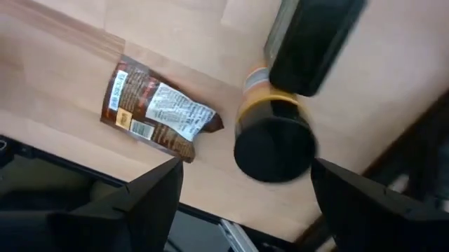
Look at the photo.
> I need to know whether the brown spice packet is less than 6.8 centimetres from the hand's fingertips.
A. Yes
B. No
B.
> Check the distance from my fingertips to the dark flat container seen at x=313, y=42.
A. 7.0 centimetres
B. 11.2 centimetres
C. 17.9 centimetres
A.
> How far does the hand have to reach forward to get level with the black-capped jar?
0.6 centimetres
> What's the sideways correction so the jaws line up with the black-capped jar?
1.3 centimetres right
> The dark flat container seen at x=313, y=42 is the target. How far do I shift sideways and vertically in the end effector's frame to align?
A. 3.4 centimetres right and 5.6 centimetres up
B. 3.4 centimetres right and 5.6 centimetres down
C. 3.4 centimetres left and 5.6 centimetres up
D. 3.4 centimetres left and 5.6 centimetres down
A.
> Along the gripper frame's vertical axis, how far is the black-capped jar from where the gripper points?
0.9 centimetres up
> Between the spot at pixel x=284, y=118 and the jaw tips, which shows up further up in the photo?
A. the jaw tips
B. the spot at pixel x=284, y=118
B.
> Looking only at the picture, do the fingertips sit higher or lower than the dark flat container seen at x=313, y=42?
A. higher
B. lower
B.
